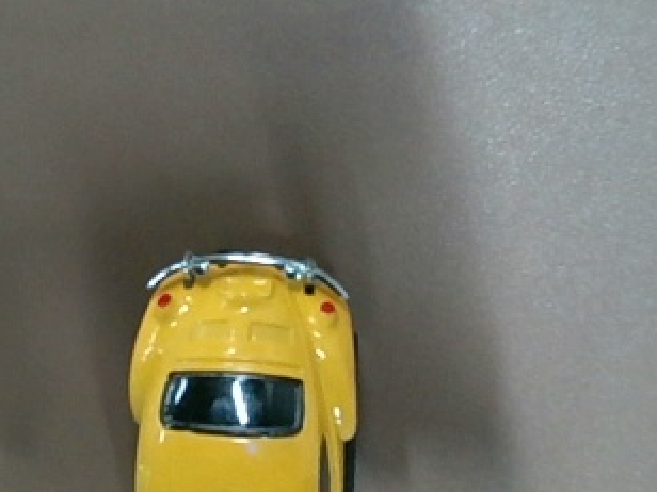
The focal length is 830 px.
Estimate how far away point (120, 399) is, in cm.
18.4
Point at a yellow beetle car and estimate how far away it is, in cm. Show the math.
Location: (242, 358)
Endpoints: (135, 485), (350, 485)
Size in pixels = 350 - 135 = 215 px
True size ≈ 4.2 cm
Distance from the camera = focal length · true size / size in pixels = 830 · 4.2 / 215 = 16.2 cm
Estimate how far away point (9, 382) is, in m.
0.186
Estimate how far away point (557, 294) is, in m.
0.171
